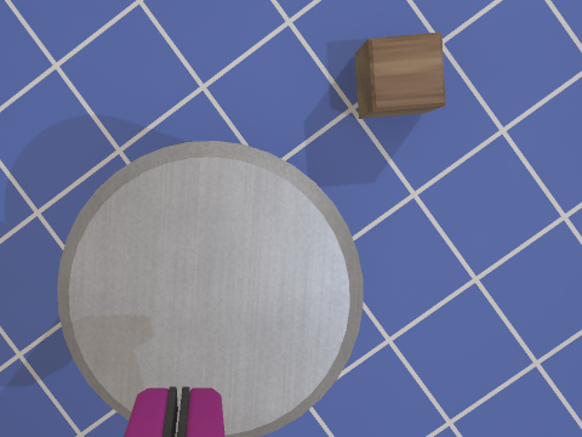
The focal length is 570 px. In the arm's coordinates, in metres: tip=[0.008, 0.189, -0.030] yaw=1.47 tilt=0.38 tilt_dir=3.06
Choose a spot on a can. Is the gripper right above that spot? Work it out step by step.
Can: at (211, 284)
Where the gripper would land: (193, 346)
Offset right in the image ≈ 0.005 m
Offset up in the image ≈ 0.015 m
Image right, in the arm's axes = (cos(yaw), sin(yaw)) = (cos(1.47), sin(1.47)) = (0.101, 0.995)
Image up, in the arm's axes = (-sin(yaw), cos(yaw)) = (-0.995, 0.101)
Move = offset right × image right + offset up × image up = 0.005 × (0.101, 0.995) + 0.015 × (-0.995, 0.101) = (-0.014, 0.006) m
Target = tip + move = (0.008, 0.189) + (-0.014, 0.006) = (-0.006, 0.195) m
Length of the move = √((-0.014)² + 0.006²) = 0.015 m
Lined up (within 0.02 m)? 0.015 < 0.02, so yes
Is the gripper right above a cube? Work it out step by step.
Cube: at (400, 75)
Where the gripper would land: (193, 346)
Offset right in the image ≈ 0.071 m
Offset up in the image ≈ 0.076 m
Image right, in the arm's axes = (cos(yaw), sin(yaw)) = (cos(1.47), sin(1.47)) = (0.101, 0.995)
Image up, in the arm's axes = (-sin(yaw), cos(yaw)) = (-0.995, 0.101)
Move = offset right × image right + offset up × image up = 0.071 × (0.101, 0.995) + 0.076 × (-0.995, 0.101) = (-0.068, 0.078) m
Target = tip + move = (0.008, 0.189) + (-0.068, 0.078) = (-0.060, 0.267) m
Length of the move = √((-0.068)² + 0.078²) = 0.103 m
Lined up (within 0.02 m)? 0.103 ≥ 0.02, so no
